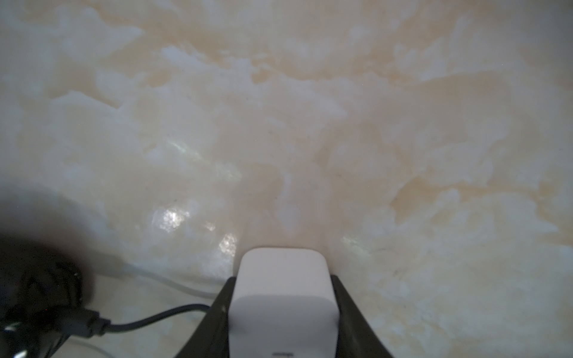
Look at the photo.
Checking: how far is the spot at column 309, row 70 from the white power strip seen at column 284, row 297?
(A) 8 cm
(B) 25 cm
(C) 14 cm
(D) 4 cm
(A) 8 cm
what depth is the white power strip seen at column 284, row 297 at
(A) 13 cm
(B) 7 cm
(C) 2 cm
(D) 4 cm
(B) 7 cm
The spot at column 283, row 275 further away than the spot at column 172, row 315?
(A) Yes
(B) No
(B) No
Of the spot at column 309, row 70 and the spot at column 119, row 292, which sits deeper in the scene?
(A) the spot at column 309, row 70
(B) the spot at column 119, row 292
(B) the spot at column 119, row 292
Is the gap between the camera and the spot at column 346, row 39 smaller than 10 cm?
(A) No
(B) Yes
(B) Yes
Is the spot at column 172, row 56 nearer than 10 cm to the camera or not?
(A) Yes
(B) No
(A) Yes
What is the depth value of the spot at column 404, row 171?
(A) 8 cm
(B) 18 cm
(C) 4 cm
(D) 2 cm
(A) 8 cm
